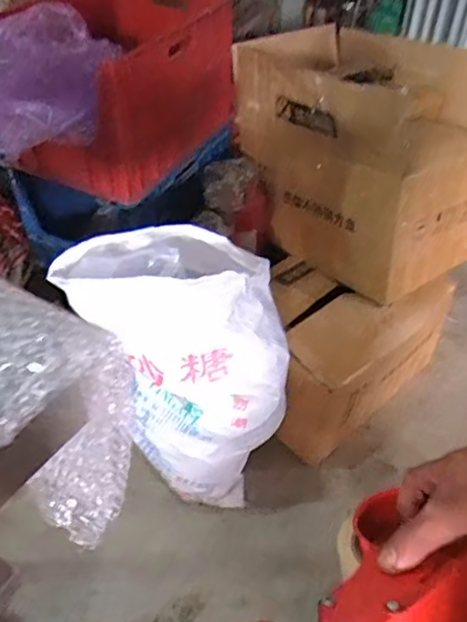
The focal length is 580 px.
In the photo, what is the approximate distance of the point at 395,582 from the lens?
0.308 metres

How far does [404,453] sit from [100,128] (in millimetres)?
1174

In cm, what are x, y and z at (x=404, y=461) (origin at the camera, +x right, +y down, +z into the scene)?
(48.9, 42.9, 161.6)

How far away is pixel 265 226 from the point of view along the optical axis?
1.696m

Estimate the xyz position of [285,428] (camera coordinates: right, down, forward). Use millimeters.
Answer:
(146, 328, 1605)

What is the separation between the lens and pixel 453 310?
6.439ft

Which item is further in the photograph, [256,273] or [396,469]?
[396,469]

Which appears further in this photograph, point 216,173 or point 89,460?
point 216,173

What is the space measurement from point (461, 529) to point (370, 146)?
1236 mm

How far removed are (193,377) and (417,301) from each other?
0.741m

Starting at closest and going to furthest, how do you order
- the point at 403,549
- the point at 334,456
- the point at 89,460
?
1. the point at 403,549
2. the point at 89,460
3. the point at 334,456

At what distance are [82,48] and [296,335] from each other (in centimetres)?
82.5

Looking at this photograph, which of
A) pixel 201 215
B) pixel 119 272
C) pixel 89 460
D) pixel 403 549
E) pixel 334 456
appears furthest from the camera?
pixel 334 456

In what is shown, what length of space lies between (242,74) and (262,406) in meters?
0.851

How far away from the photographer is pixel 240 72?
1.501 meters

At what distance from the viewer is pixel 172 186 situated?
4.786ft

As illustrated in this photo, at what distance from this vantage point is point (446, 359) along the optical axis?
74.17 inches

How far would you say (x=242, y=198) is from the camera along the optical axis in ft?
5.356

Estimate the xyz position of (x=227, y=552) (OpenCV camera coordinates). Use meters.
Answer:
(-0.014, 0.631, 1.501)

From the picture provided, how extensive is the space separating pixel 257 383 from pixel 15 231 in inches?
34.44

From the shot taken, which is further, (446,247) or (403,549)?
(446,247)

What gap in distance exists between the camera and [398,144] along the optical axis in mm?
1386

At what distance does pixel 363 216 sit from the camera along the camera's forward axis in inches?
57.91
